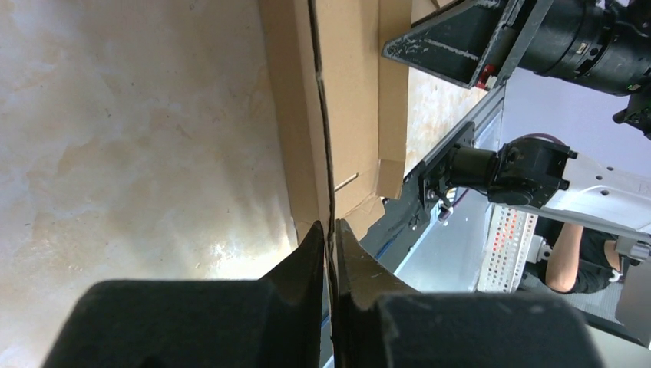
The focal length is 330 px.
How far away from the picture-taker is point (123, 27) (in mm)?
149

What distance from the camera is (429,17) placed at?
28.1 centimetres

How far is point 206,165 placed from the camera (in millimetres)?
199

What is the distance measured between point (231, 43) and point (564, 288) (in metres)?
1.317

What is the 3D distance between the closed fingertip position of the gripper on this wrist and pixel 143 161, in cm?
10.3

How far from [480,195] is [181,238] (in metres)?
0.685

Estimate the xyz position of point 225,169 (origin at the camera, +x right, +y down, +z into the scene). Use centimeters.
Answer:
(-6.7, -0.9, 21.0)

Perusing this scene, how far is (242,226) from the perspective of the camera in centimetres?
23.2

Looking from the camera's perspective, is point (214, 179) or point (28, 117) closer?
point (28, 117)

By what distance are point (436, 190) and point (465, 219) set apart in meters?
0.255

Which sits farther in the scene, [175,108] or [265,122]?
[265,122]

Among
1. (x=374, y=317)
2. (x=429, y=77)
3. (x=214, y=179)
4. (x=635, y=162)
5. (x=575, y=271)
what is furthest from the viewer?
(x=575, y=271)

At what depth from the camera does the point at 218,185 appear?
208 millimetres

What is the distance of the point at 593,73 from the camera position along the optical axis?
0.259 metres

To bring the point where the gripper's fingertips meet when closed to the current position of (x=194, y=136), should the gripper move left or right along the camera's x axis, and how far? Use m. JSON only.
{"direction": "left", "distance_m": 0.078}

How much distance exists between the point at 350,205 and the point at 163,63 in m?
0.208

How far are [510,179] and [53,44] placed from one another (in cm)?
45.9

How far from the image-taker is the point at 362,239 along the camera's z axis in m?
0.367

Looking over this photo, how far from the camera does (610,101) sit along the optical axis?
611mm

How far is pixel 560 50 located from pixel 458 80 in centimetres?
7.6

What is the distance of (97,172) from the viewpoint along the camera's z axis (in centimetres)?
15.5

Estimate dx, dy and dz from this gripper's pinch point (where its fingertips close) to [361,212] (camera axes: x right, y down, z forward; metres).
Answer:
(0.031, 0.010, 0.195)

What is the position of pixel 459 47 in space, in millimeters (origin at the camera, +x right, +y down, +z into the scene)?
(103, -109, 264)

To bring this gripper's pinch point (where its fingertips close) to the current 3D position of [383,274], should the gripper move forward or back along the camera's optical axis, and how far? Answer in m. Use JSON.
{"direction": "back", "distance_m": 0.066}

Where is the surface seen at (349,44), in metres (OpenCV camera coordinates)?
(0.015, -0.114, 0.270)

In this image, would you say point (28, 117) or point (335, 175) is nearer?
point (28, 117)

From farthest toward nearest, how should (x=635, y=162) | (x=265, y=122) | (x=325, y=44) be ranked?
1. (x=635, y=162)
2. (x=325, y=44)
3. (x=265, y=122)
